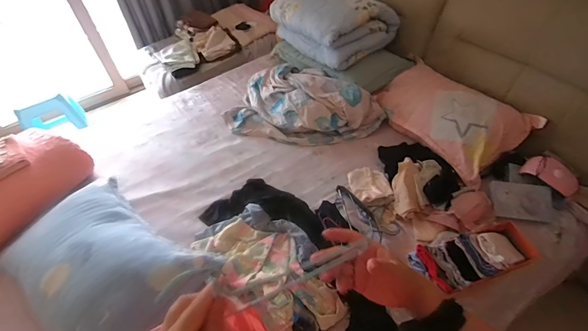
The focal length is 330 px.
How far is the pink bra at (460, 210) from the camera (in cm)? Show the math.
Endpoints: (426, 219), (486, 194)
True span ≈ 23.9 cm
Span in the image = √((486 - 426)² + (219 - 194)²) = 65 px
Distance from the camera = focal length · true span / span in the image = 330 · 23.9 / 65 = 121.3 cm
